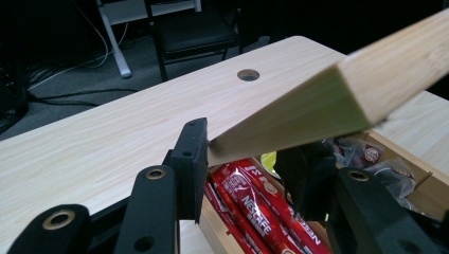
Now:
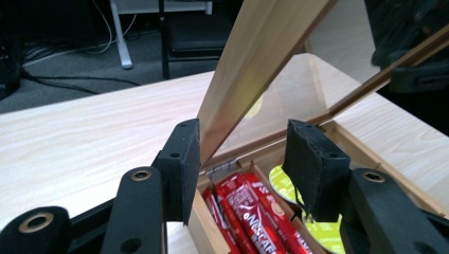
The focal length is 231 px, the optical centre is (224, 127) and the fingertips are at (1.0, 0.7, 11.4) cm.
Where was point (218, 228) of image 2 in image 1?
[217, 212]
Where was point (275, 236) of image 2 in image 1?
[269, 212]
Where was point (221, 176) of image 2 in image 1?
[217, 165]
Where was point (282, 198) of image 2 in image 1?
[274, 177]
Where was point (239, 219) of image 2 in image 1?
[235, 201]
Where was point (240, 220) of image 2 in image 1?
[236, 202]
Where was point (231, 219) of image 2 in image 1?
[228, 202]
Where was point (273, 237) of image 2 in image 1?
[267, 213]
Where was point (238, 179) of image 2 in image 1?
[232, 165]
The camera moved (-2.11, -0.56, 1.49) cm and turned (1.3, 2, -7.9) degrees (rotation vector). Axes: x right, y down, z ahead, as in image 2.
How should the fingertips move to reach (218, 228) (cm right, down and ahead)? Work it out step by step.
Same point in image 1: (217, 212)
Lens distortion: small
Without the rotation = (217, 212) rotated by (-1.3, -2, 7.9) degrees = (197, 216)
Disparity in x = 197 - 218 = -21 px
Pixels from centre = 197 - 224 = -27 px
Depth = (focal length * move right - pixels from centre * move ahead) / disparity = (231 * (-2.11) - (-27) * 1.49) / (-21) = (-487.41 - (-40.23)) / (-21) = -447.18 / (-21) = 21.3 cm
Right of the camera = (x - centre x) * depth / focal length = (218 - 224) * 21.3 / 231 = -0.6 cm
Down from the camera = (y - centre y) * depth / focal length = (228 - 127) * 21.3 / 231 = 9.3 cm
From the fingertips = (right, down, depth) - fingertips = (-0.6, 9.3, 21.3) - (1.0, 0.7, 11.4) = (-1.6, 8.6, 9.9) cm
Is that point where the fingertips would close? no
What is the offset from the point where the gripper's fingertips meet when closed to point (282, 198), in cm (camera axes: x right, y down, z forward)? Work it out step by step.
Same point in image 1: (274, 177)
Lens distortion: small
Without the rotation = (274, 177) rotated by (-1.3, -2, 7.9) degrees = (258, 188)
Disparity in x = 258 - 282 = -24 px
Pixels from centre = 258 - 224 = 34 px
Depth = (focal length * move right - pixels from centre * move ahead) / disparity = (231 * (-2.11) - 34 * 1.49) / (-24) = (-487.41 - 50.66) / (-24) = -538.07 / (-24) = 22.4 cm
Right of the camera = (x - centre x) * depth / focal length = (282 - 224) * 22.4 / 231 = 5.6 cm
Down from the camera = (y - centre y) * depth / focal length = (198 - 127) * 22.4 / 231 = 6.9 cm
From the fingertips = (right, down, depth) - fingertips = (5.6, 6.9, 22.4) - (1.0, 0.7, 11.4) = (4.6, 6.2, 11.0) cm
Is that point where the fingertips would close? no
